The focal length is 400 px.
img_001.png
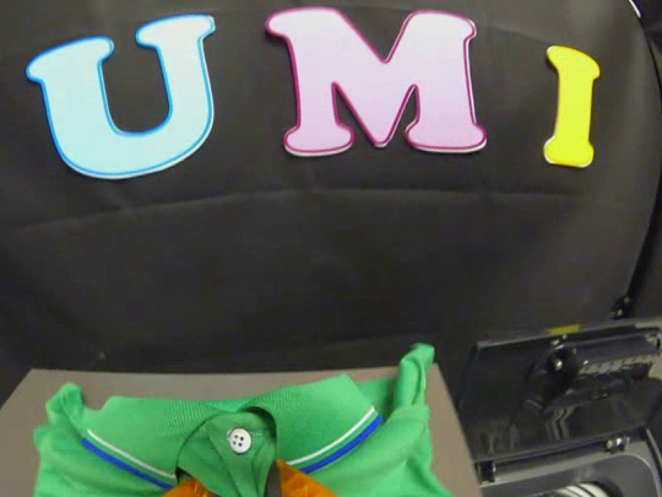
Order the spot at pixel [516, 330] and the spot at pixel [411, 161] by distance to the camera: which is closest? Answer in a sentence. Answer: The spot at pixel [411, 161] is the nearer one.
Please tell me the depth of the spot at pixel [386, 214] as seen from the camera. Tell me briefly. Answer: 72.0 centimetres, roughly.
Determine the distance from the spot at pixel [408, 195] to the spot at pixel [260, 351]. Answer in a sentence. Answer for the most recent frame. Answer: I'd say 45.9 centimetres.
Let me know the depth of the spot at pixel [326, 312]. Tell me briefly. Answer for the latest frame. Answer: Maybe 77.8 centimetres.
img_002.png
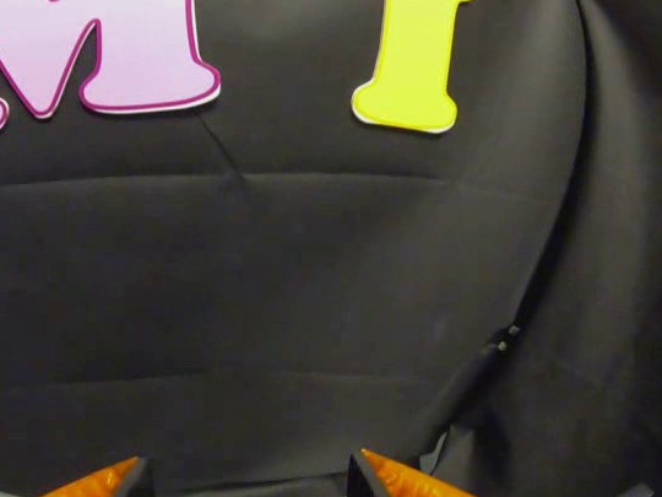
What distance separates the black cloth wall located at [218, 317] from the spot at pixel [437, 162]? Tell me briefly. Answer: Around 38.0 centimetres.
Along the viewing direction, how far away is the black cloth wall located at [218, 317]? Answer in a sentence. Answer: The black cloth wall located at [218, 317] sits about 51.5 centimetres away.
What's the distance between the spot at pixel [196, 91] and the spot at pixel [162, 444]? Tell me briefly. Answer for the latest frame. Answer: About 64.1 centimetres apart.
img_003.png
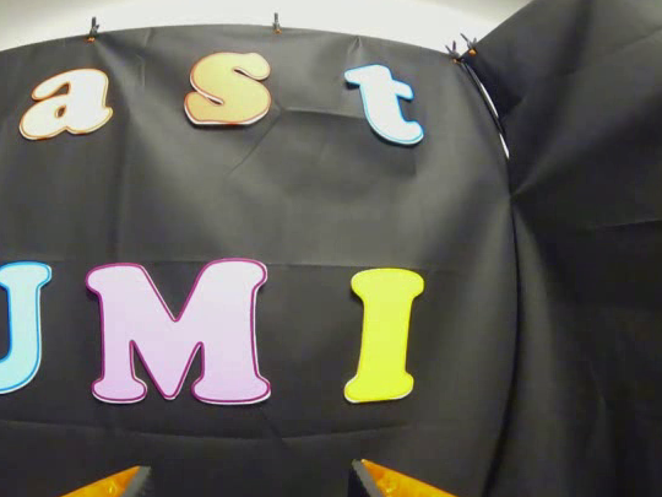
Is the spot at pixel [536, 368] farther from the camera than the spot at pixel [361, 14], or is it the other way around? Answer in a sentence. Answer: The more distant is the spot at pixel [361, 14].
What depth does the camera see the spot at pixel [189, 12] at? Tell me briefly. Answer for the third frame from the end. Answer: 50.6 centimetres from the camera.
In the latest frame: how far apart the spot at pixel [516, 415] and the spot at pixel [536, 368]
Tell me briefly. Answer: Looks like 13.6 centimetres.
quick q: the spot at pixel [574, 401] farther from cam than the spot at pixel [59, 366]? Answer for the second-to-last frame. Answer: yes
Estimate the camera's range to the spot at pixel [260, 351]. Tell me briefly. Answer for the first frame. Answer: Depth: 79.1 centimetres.
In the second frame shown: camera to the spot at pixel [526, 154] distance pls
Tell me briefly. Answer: About 55.5 centimetres from the camera.
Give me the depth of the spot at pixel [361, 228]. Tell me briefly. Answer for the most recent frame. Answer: Depth: 84.6 centimetres.
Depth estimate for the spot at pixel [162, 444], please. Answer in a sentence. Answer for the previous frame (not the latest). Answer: It's roughly 57.9 centimetres from the lens.
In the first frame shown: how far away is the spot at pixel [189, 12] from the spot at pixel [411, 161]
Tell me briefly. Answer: Somewhere around 46.4 centimetres.
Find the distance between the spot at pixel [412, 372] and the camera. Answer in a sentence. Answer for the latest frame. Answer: The depth is 80.7 centimetres.
